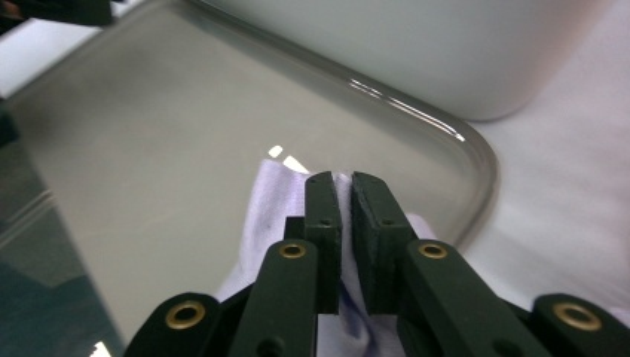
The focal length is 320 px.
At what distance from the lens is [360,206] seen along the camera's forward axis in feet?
0.288

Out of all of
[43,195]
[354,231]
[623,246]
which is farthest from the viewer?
[43,195]

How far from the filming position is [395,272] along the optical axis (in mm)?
74

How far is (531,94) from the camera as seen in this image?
0.145 metres

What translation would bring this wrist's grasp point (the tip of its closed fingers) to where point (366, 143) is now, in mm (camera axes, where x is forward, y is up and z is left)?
(49, 24, -17)

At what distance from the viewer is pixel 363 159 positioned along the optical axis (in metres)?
0.157

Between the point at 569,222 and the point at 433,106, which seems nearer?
the point at 569,222

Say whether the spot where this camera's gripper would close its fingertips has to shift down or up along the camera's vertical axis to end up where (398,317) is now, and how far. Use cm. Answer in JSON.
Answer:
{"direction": "down", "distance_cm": 2.5}

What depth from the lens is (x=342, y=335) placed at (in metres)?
0.090

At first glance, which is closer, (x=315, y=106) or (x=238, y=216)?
(x=238, y=216)

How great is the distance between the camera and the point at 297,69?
0.659 ft

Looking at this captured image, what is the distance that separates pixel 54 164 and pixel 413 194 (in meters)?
0.218

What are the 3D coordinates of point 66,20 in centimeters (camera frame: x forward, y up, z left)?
(16.0, 7.9, 12.3)

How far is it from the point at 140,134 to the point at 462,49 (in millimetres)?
184

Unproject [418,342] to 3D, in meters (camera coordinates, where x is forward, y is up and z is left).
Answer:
(0.062, -0.032, -0.020)

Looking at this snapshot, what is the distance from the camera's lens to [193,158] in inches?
7.13

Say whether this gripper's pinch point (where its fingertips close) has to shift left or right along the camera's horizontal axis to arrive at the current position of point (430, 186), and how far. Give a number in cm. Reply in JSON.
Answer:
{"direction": "right", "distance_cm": 4.2}

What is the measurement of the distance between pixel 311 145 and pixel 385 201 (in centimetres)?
8.8

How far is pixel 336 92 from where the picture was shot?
18.3 centimetres

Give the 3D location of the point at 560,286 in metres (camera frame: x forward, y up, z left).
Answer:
(0.114, -0.038, -0.088)

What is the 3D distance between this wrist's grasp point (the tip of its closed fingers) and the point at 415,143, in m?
0.063

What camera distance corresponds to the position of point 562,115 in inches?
5.81

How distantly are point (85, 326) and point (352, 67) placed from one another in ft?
0.596

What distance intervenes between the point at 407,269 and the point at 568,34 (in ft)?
0.363

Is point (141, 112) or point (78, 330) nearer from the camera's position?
point (78, 330)

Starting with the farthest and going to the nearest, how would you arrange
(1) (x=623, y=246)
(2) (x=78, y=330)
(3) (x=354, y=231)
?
1. (2) (x=78, y=330)
2. (1) (x=623, y=246)
3. (3) (x=354, y=231)

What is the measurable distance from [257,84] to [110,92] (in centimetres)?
11.4
